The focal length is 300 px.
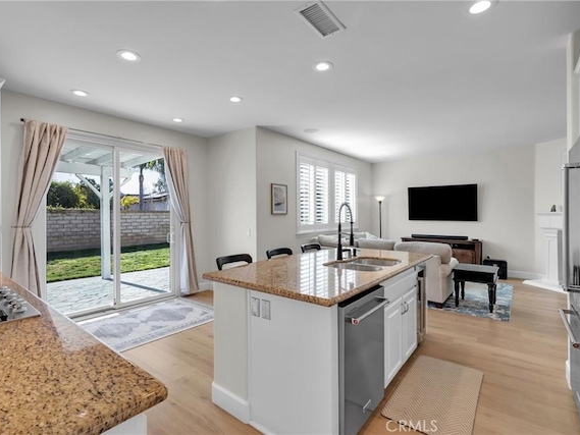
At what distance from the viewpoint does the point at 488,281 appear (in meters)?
3.99

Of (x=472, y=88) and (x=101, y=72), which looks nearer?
(x=101, y=72)

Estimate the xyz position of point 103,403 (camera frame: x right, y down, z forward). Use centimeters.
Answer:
(-40, 40, 63)

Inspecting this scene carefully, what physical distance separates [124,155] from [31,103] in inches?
45.5

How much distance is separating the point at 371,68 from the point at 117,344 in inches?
146

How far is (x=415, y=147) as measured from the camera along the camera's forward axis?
619cm

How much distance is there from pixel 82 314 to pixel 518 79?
221 inches

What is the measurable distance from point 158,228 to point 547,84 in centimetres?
524

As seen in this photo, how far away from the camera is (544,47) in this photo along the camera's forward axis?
8.35 feet

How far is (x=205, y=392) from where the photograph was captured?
2.26 meters

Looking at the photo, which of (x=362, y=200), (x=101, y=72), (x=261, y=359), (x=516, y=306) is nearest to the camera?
(x=261, y=359)

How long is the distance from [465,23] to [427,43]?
28cm

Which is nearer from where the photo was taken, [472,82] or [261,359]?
[261,359]

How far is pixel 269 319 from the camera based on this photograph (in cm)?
181

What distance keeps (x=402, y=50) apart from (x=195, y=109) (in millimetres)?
2496

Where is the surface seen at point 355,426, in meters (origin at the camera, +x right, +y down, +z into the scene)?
(0.37, 1.19, 1.73)

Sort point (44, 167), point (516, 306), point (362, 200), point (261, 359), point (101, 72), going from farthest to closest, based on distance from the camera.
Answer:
point (362, 200) > point (516, 306) > point (44, 167) > point (101, 72) > point (261, 359)

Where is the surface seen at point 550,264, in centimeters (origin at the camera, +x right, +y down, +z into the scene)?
(451, 81, 540)

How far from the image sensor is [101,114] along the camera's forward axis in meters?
3.89

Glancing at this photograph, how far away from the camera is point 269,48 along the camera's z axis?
246cm

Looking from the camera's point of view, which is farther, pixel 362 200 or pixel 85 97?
pixel 362 200

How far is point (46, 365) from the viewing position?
31.3 inches

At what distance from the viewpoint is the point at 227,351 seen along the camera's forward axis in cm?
202
